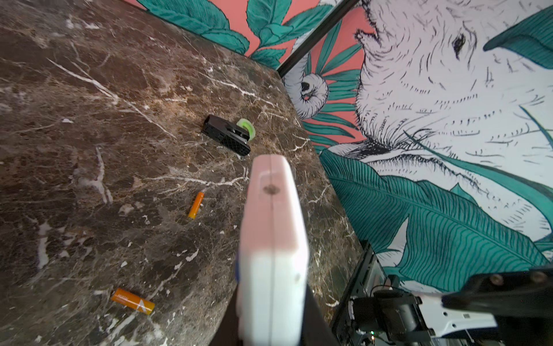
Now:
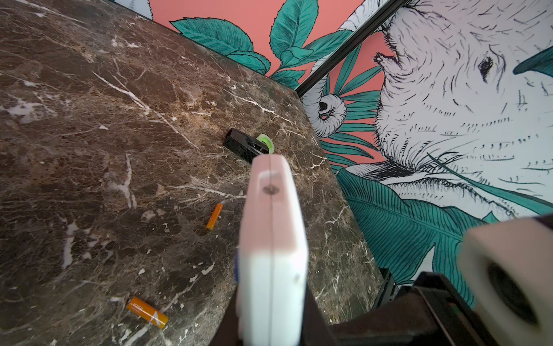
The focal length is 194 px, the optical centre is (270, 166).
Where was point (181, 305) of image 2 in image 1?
[168, 291]
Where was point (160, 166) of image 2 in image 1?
[135, 158]
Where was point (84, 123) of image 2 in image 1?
[45, 117]
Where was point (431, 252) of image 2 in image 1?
[406, 222]
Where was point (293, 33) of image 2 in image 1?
[271, 8]
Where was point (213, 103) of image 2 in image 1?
[189, 88]
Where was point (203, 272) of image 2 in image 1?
[187, 258]
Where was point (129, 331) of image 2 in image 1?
[116, 320]
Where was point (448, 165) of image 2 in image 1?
[421, 142]
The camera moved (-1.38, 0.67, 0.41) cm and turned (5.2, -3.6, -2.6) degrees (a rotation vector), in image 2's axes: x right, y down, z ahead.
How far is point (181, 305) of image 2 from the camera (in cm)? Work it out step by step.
Same point in image 1: (168, 291)
Lens distortion: small, but non-square pixels can throw off triangulation
Depth ≈ 22.8 cm
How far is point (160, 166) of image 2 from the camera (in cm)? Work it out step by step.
Same point in image 1: (135, 158)
Lens distortion: small
Without the rotation = (135, 158) rotated by (-5.2, 3.6, 2.6) degrees = (153, 170)
Disparity in x = 153 − 160 = -7 px, too small to triangulate
Depth ≈ 28.2 cm
